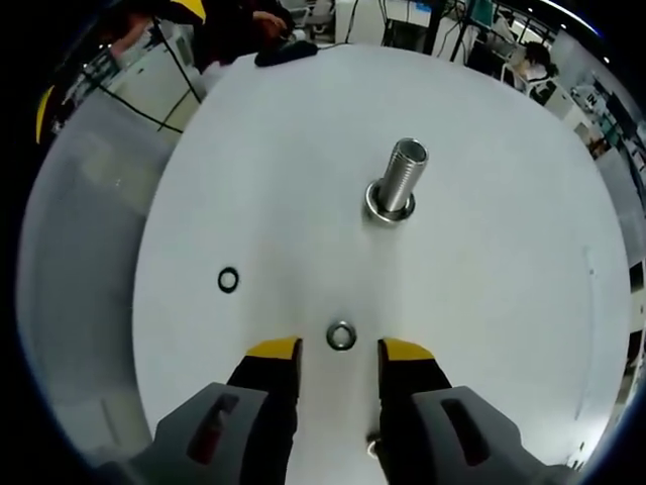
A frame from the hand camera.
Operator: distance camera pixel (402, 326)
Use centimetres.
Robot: ~13.0 centimetres
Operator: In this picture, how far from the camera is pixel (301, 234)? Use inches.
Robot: ~6.0 inches
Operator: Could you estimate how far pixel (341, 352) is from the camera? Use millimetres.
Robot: ~126 millimetres
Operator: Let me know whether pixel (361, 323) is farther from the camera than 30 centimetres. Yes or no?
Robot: no
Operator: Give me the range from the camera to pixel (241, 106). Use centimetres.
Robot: ~20.7 centimetres
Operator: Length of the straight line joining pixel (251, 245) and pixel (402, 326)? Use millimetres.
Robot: ~120 millimetres
